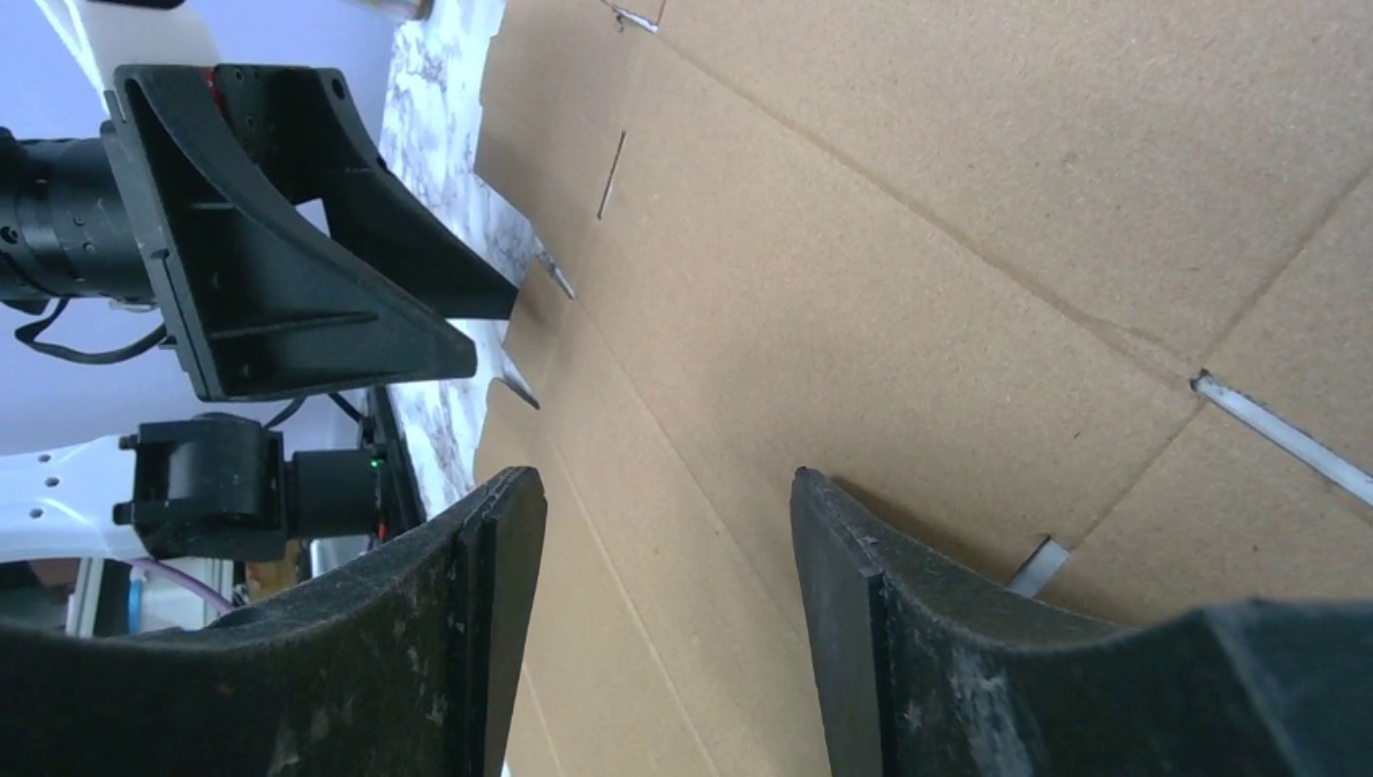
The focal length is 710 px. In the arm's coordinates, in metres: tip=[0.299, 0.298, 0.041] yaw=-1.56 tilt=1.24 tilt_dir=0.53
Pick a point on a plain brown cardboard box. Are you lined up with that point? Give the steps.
Plain brown cardboard box: pixel (922, 222)
Where the gripper would land if lowered straight down: (767, 479)
Error right in the image ≈ 0.048 m
Error up in the image ≈ 0.047 m
Image right, in the arm's axes = (cos(yaw), sin(yaw)) = (cos(-1.56), sin(-1.56)) = (0.011, -1.000)
Image up, in the arm's axes = (-sin(yaw), cos(yaw)) = (1.000, 0.011)
Move = error right × image right + error up × image up = 0.048 × (0.011, -1.000) + 0.047 × (1.000, 0.011) = (0.048, -0.047) m
Target = tip + move = (0.299, 0.298) + (0.048, -0.047) = (0.347, 0.251) m
Distance to move = √(0.048² + (-0.047)²) = 0.067 m
Lined up (within 0.02 m)? 0.067 ≥ 0.02, so no
